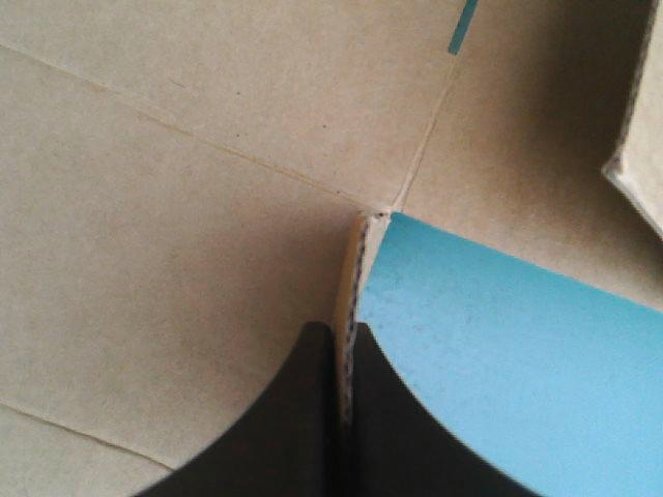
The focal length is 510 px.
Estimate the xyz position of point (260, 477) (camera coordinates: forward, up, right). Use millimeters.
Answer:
(62, -31, -8)

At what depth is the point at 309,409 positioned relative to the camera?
0.081 m

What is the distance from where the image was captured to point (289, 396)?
8.5 centimetres

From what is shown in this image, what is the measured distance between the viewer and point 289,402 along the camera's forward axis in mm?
83

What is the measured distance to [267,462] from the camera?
6.6 centimetres

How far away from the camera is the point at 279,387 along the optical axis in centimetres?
8.8

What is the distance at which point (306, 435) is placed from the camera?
2.90 inches

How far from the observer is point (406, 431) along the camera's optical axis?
2.97 inches

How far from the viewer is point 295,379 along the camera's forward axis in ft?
0.298

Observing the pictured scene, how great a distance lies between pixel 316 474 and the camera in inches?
2.52
